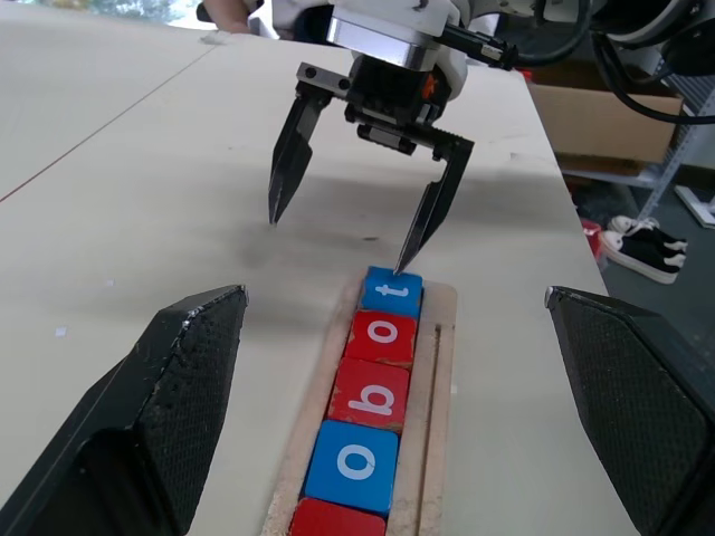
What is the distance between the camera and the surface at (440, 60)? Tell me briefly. Roughly 21.9 cm.
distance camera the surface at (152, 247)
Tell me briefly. It's 24.7 cm away.
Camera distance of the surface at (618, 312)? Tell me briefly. Looks like 7.7 cm.
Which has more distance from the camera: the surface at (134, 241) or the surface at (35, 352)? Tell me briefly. The surface at (134, 241) is the farther one.
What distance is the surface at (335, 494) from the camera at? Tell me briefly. Looks like 15.3 cm.
